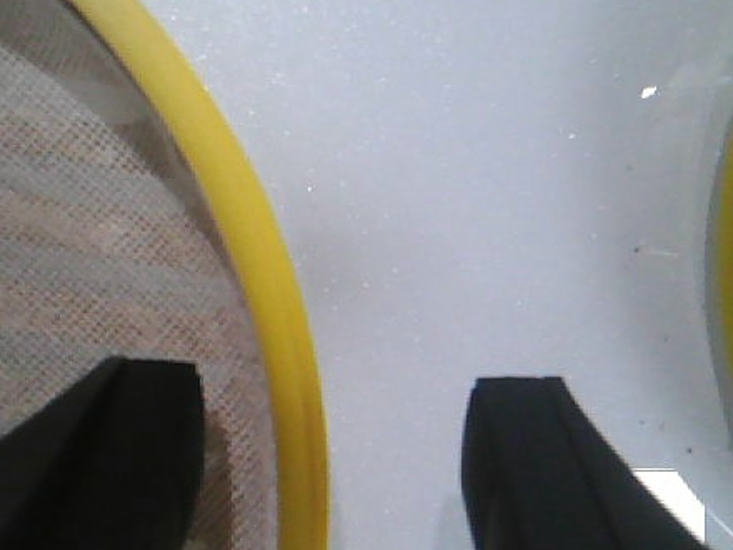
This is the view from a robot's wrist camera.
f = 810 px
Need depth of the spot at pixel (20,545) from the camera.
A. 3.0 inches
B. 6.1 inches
A. 3.0 inches
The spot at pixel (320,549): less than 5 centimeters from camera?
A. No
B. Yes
A. No
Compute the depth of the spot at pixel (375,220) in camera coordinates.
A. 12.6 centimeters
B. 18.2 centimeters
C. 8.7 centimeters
B. 18.2 centimeters
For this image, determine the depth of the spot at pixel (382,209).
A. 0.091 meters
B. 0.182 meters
B. 0.182 meters
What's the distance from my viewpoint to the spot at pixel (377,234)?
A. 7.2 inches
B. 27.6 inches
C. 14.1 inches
A. 7.2 inches
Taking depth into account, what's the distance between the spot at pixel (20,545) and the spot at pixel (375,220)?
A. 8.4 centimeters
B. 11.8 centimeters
B. 11.8 centimeters
